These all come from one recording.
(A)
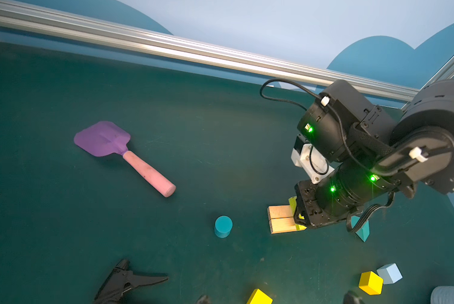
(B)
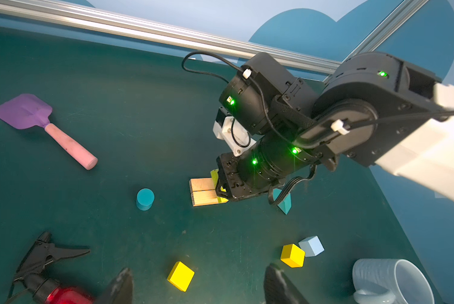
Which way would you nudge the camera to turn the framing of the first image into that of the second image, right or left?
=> Right
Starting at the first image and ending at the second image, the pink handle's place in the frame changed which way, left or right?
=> Left
